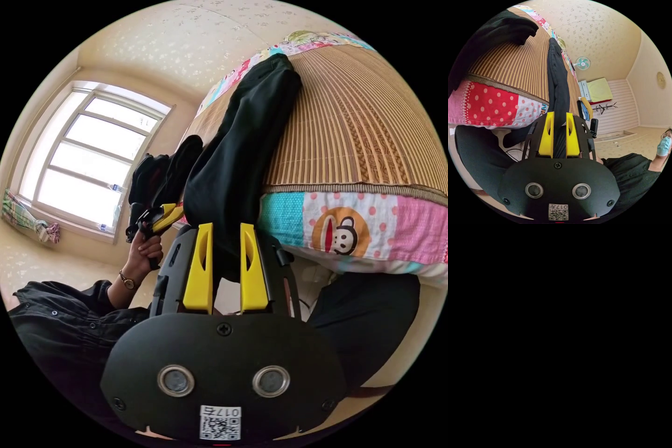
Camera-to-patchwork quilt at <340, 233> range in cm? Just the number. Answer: 10.3
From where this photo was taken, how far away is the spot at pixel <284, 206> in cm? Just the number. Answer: 15.0
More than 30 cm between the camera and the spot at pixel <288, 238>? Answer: no
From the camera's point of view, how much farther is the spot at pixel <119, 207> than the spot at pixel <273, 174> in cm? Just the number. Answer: 91.2
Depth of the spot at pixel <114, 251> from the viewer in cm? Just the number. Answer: 110.2
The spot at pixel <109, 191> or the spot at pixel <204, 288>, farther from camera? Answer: spot at pixel <109, 191>
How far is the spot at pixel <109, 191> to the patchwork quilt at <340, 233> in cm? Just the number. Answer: 161.9
